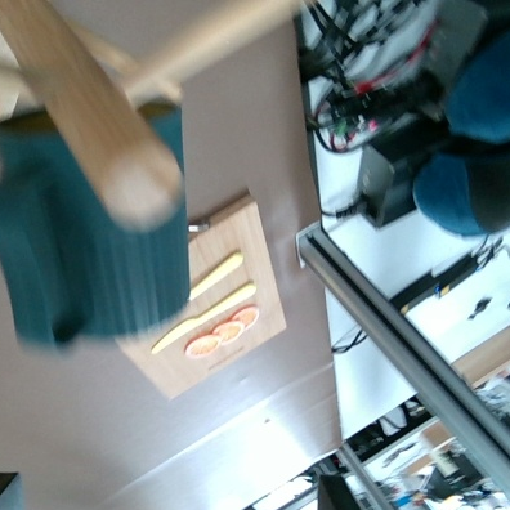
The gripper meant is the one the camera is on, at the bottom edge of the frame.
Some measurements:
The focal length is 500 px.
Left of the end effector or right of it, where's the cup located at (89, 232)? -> left
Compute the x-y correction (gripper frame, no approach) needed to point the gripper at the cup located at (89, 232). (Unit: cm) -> left by 3 cm, up by 9 cm
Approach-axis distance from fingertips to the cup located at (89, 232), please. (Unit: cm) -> 2 cm
